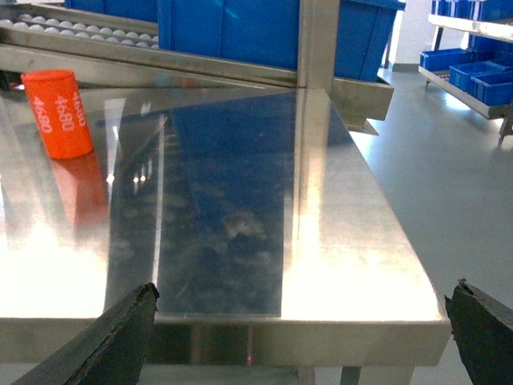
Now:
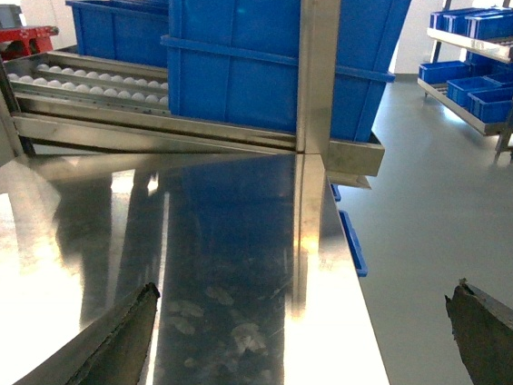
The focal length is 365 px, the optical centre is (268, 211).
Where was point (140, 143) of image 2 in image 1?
[126, 77]
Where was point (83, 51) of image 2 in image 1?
[70, 4]
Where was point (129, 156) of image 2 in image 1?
[114, 91]
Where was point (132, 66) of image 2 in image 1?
[122, 21]
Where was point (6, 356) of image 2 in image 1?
out of view
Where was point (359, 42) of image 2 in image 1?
out of view
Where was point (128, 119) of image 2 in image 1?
[113, 52]
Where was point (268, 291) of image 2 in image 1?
[266, 186]
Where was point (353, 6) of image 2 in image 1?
out of view
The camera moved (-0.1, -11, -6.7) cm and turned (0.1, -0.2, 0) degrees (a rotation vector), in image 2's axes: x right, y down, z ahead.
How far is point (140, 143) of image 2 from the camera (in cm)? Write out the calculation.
Match in image 1: (126, 77)
Lens distortion: small
Corrected for the turn = (126, 77) rotated by (-0.1, 0.2, 0) degrees = (128, 78)
Disparity in y = 78 − 143 = -65 px
Pixels from centre = 78 − 211 = -133 px
Depth = (focal length × move down − pixels from centre × move ahead) ÷ disparity = (365 × (-11) − (-133) × (-6.7)) ÷ (-65) = (-4015 − 891.1) ÷ (-65) = -4906.1 ÷ (-65) = 75.5 cm
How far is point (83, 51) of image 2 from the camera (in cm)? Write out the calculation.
Match in image 1: (70, 4)
Lens distortion: small
Corrected for the turn = (70, 4) rotated by (-0.1, 0.2, 0) degrees = (72, 5)
Disparity in y = 5 − 51 = -46 px
Pixels from centre = 5 − 211 = -206 px
Depth = (focal length × move down − pixels from centre × move ahead) ÷ disparity = (365 × (-11) − (-206) × (-6.7)) ÷ (-46) = (-4015 − 1380.2) ÷ (-46) = -5395.2 ÷ (-46) = 117.3 cm
